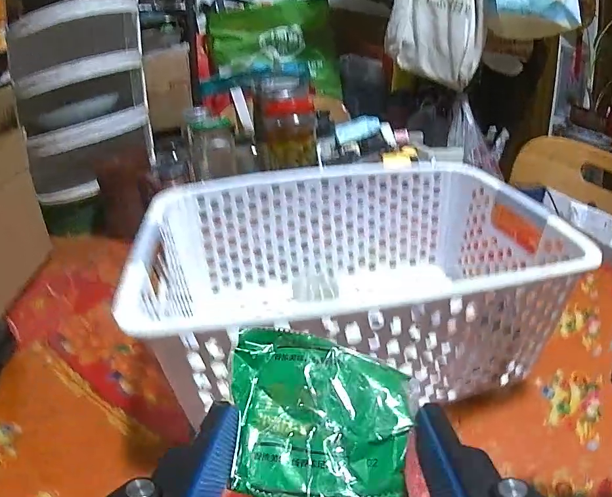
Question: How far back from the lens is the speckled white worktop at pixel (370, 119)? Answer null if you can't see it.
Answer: null

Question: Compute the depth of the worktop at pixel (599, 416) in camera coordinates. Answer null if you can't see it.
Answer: ~24.7 centimeters

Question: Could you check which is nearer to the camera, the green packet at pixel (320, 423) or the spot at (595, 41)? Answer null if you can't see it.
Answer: the green packet at pixel (320, 423)

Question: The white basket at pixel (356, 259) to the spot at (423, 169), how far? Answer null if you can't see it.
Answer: ~11.5 centimeters

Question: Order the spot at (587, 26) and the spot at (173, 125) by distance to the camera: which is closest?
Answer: the spot at (173, 125)

